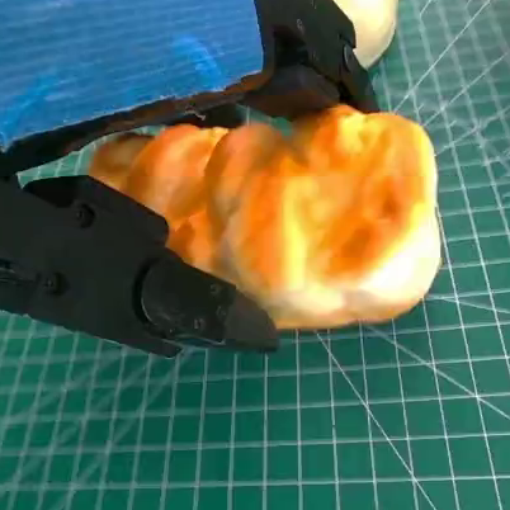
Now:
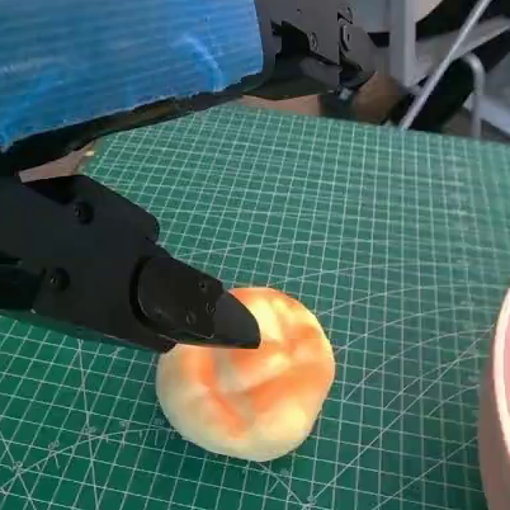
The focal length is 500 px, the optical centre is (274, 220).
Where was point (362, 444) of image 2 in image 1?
[453, 35]
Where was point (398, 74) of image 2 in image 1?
out of view
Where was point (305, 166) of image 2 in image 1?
out of view
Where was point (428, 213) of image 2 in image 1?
out of view
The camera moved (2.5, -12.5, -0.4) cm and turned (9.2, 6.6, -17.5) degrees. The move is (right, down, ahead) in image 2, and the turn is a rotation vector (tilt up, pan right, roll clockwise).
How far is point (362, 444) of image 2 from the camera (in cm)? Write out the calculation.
In image 1: (453, 35)
Lens distortion: small
Corrected for the turn = (453, 35) rotated by (-9.2, -6.6, 17.5) degrees = (418, 174)
Shift in y = 174 - 444 = -270 px
Pixels from centre = 174 - 220 = -46 px
Depth = (focal length × move down - pixels from centre × move ahead) / shift = (500 × (-12.5) - (-46) × (-0.4)) / (-270) = (-6250 - 18.4) / (-270) = -6268.4 / (-270) = 23.2 cm
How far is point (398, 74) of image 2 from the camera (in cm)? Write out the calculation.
In image 1: out of view, so can't triangulate
Depth ≈ 96.1 cm
